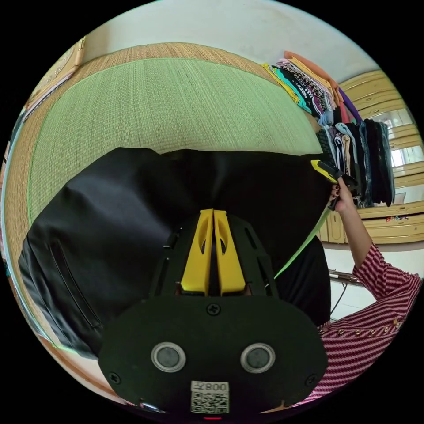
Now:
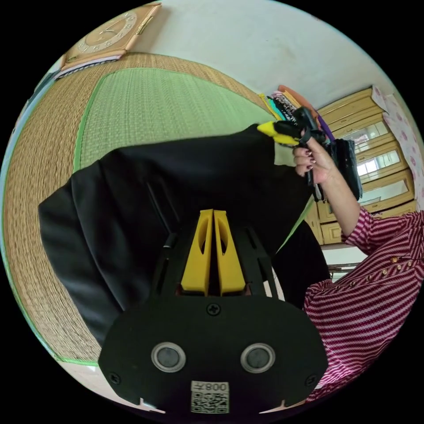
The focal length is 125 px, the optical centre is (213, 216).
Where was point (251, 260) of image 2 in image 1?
on the gripper
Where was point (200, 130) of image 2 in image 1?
[117, 134]
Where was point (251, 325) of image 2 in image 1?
on the gripper
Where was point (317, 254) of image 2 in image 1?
[324, 293]
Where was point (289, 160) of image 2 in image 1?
[304, 144]
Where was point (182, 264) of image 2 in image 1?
on the gripper
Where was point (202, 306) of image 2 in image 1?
on the gripper
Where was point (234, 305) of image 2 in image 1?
on the gripper
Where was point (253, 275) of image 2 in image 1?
on the gripper
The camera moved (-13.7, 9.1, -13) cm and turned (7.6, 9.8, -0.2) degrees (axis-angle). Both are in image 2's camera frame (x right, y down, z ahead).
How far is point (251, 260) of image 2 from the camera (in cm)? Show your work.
Same point in image 1: it moves with the camera, so can't triangulate
Depth by eye ~ 7.6 cm
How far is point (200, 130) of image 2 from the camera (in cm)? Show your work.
Same point in image 1: (117, 134)
Lens distortion: too large to triangulate
Depth by eye ~ 25.0 cm
